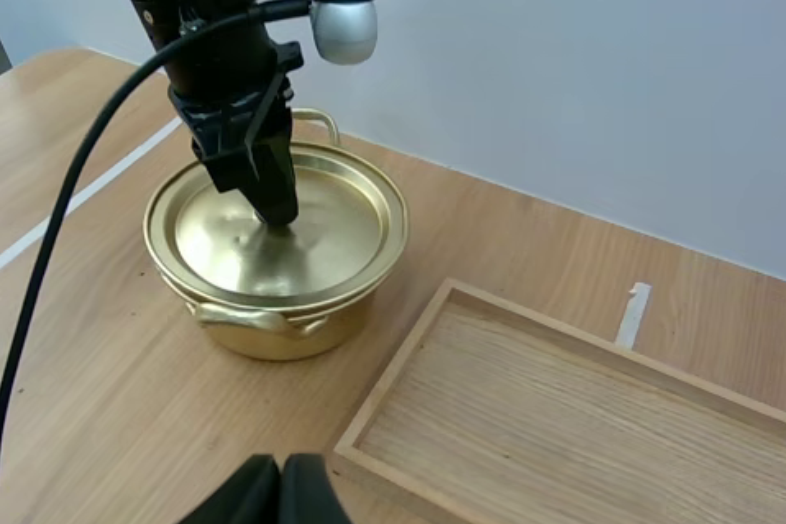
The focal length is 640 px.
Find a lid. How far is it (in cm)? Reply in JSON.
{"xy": [210, 245], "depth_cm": 40.3}
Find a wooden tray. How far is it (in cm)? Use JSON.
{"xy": [670, 500], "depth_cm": 36.3}
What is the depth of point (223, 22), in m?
0.280
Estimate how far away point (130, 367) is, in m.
0.430
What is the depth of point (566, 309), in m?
0.468
